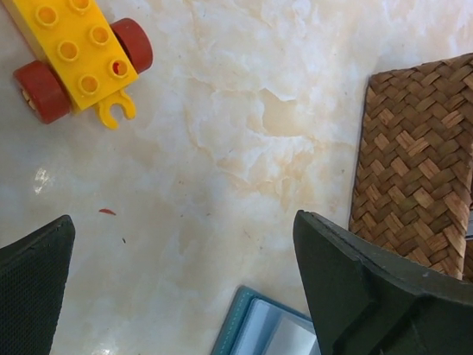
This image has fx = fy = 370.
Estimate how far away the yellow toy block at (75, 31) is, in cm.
16.1
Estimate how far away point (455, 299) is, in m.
0.07
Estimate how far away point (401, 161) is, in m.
0.24
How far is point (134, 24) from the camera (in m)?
0.18
